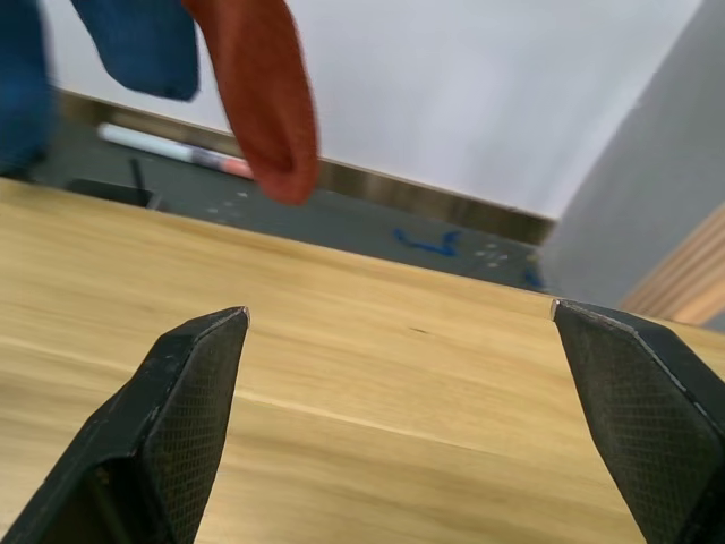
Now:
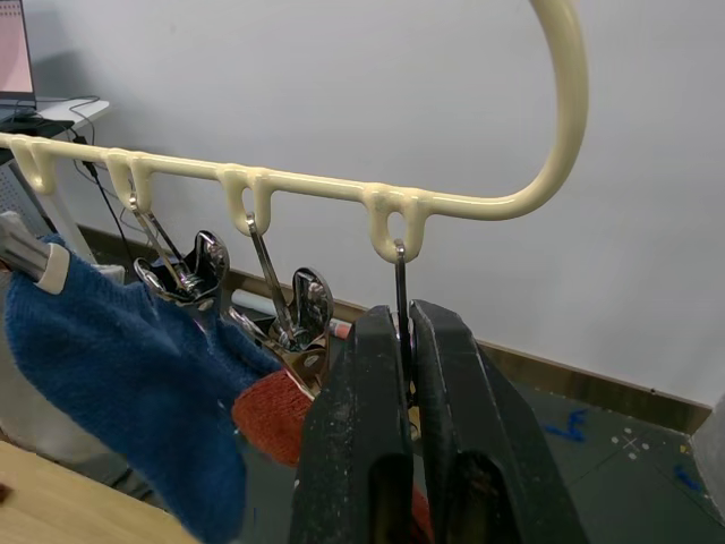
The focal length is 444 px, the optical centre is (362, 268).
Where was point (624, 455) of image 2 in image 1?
[484, 264]
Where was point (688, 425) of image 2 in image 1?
[539, 239]
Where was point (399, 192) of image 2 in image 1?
out of view
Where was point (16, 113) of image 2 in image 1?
out of view
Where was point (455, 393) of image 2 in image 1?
on the gripper
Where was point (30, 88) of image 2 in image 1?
out of view
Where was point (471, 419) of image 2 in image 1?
on the gripper
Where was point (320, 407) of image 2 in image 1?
on the gripper
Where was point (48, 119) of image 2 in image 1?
out of view
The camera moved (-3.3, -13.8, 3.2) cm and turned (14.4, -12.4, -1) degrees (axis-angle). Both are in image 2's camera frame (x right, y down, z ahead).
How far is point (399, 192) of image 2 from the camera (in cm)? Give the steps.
Match in image 1: out of view, so can't triangulate
Depth by eye ≈ 11.4 cm
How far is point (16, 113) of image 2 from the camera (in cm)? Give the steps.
Match in image 1: out of view, so can't triangulate
Depth by eye ≈ 94.2 cm
